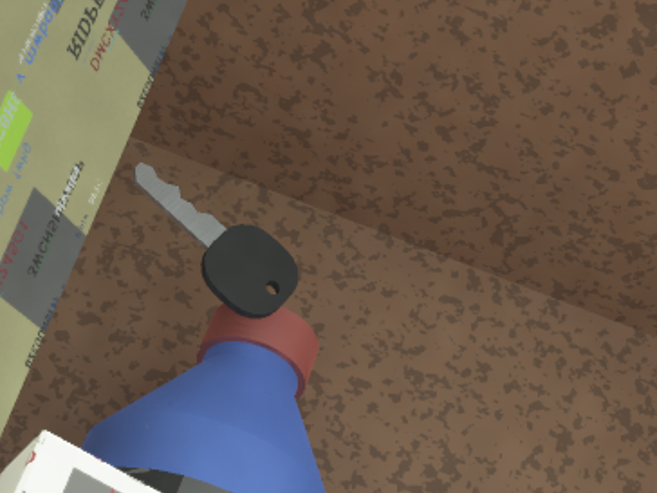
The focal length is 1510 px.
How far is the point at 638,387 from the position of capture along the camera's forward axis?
18.56 inches

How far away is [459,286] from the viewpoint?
47.8cm

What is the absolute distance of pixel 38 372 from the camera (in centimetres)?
42.6

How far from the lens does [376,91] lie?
438mm

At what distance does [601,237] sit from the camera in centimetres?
45.7

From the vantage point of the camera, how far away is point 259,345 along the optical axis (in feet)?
1.29

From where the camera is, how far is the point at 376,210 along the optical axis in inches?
18.76

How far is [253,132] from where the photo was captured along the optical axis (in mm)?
465
